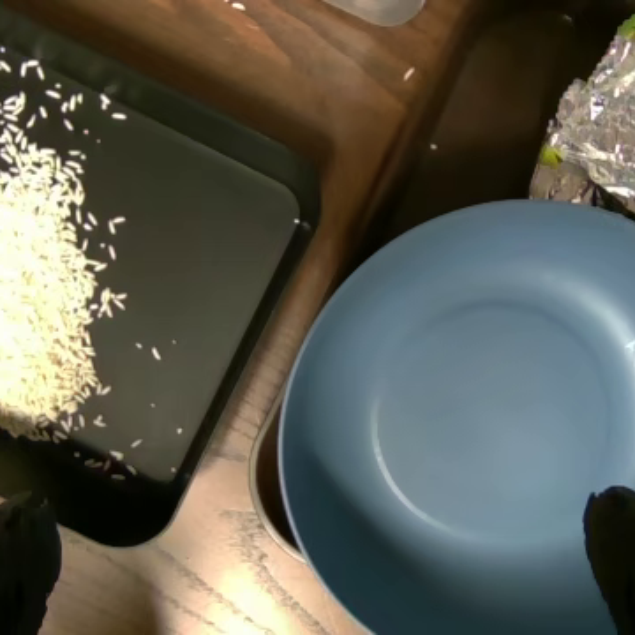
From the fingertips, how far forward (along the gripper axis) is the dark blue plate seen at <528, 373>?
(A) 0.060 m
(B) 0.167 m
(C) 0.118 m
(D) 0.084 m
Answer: B
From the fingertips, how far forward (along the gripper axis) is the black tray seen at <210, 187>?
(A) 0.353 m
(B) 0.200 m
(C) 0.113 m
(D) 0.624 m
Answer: B
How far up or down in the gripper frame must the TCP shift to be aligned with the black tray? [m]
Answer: up by 0.009 m
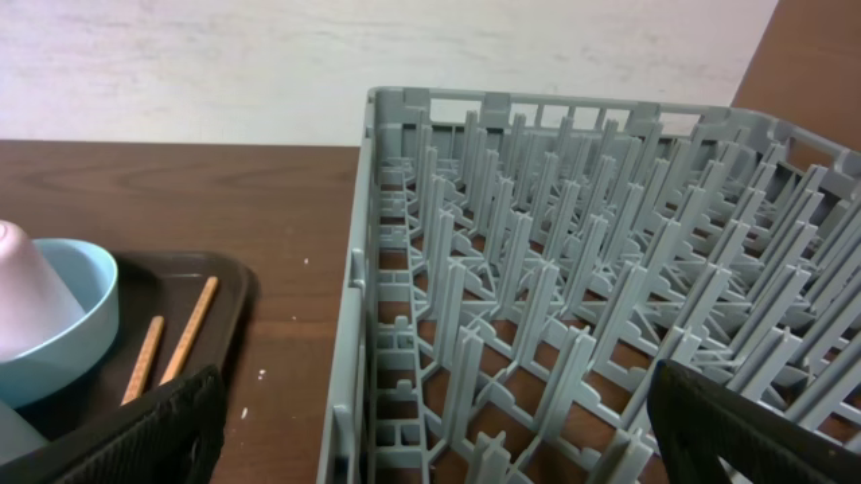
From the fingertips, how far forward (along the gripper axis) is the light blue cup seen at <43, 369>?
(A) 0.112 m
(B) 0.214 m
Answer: A
